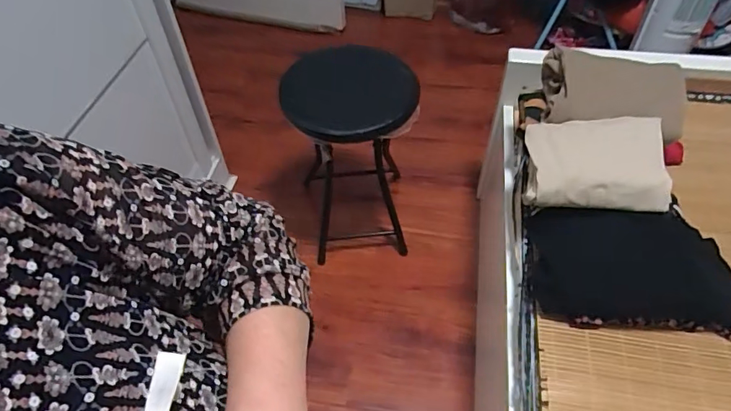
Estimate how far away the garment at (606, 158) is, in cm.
79.3
